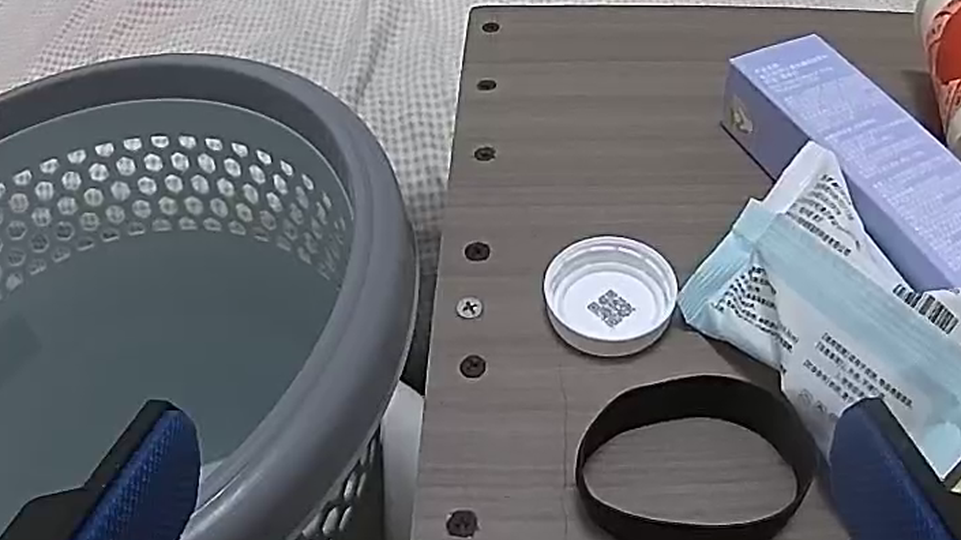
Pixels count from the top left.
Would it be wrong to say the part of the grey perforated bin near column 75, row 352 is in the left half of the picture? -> no
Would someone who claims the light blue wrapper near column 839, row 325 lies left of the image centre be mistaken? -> yes
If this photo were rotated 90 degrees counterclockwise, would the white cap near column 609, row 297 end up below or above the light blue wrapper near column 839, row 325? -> below
